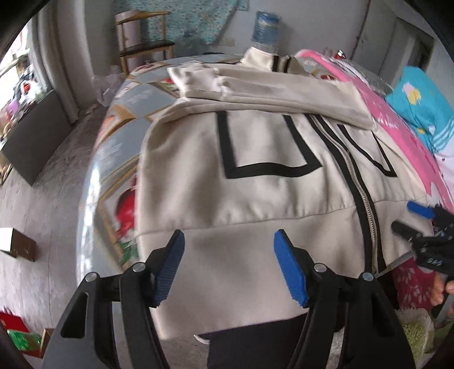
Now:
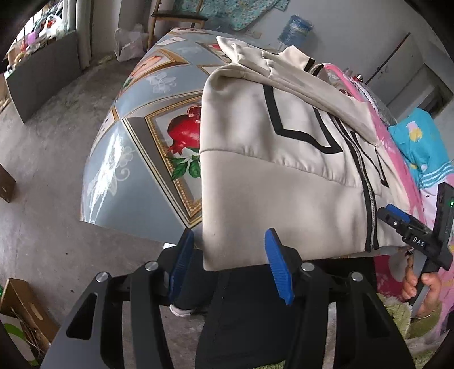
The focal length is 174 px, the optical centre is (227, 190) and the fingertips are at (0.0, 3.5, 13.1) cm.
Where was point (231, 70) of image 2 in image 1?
[173, 112]
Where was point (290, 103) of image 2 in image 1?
[251, 123]
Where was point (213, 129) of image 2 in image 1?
[144, 208]
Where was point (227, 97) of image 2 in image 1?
[166, 154]
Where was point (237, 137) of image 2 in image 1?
[168, 210]
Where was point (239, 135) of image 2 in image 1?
[171, 206]
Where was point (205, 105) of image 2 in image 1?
[139, 177]
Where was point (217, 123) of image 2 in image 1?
[148, 198]
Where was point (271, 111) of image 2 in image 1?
[224, 146]
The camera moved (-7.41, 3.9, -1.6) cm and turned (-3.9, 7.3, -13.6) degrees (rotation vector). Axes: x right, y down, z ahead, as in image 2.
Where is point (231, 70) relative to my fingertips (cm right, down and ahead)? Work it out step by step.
Match in image 1: (173, 112)
Lens distortion: too large to triangulate
Depth by eye ≈ 21.0 cm
Right of the camera ≈ 0.6 cm
Down from the camera ≈ -17.5 cm
From the fingertips = (right, down, depth) - fingertips = (0.6, -17.5, 21.0) - (0.0, 3.5, 13.1) = (0.6, -21.0, 7.9) cm
Between the fingers? no
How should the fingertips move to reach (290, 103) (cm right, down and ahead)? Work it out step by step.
Match in image 1: (251, 123)
Lens distortion: too large to triangulate
Depth by eye ≈ 23.3 cm
Right of the camera ≈ 9.9 cm
Down from the camera ≈ -13.6 cm
From the fingertips = (right, down, depth) - fingertips = (9.9, -13.6, 23.3) - (0.0, 3.5, 13.1) = (9.9, -17.1, 10.2) cm
Between the fingers? no
